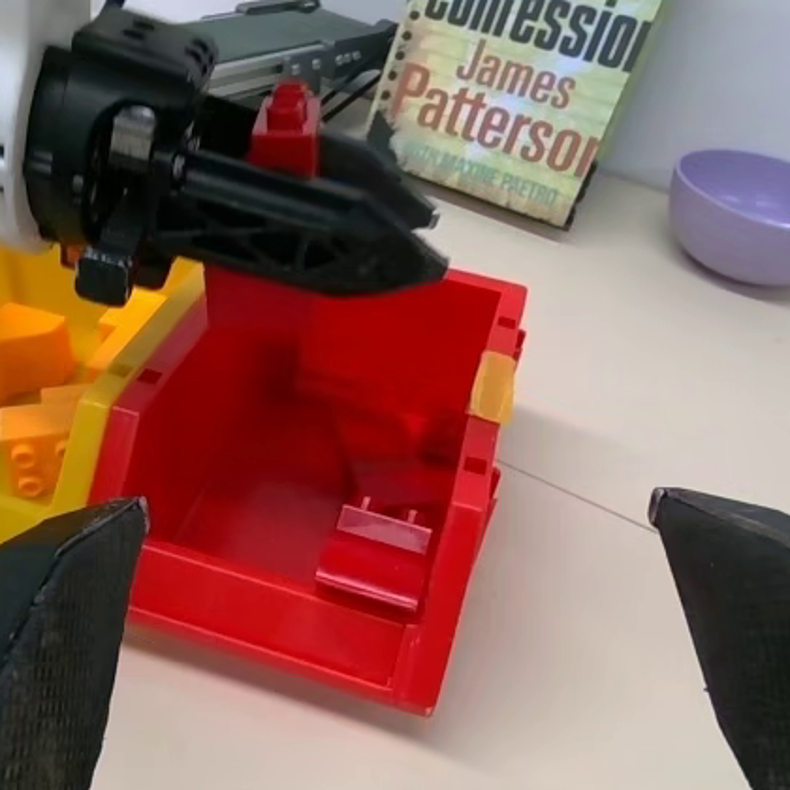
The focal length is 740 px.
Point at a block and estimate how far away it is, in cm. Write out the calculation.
Location: (288, 126)
Edge pixels: (255, 120), (318, 132)
Size in pixels = √((318 − 255)² + (132 − 120)²) = 64 px
Actual size ≈ 1.6 cm
Distance from the camera = focal length × actual size ÷ size in pixels = 740 × 1.6 ÷ 64 = 18.5 cm
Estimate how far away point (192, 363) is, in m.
0.253
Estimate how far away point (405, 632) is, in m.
0.219
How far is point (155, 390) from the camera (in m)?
0.231
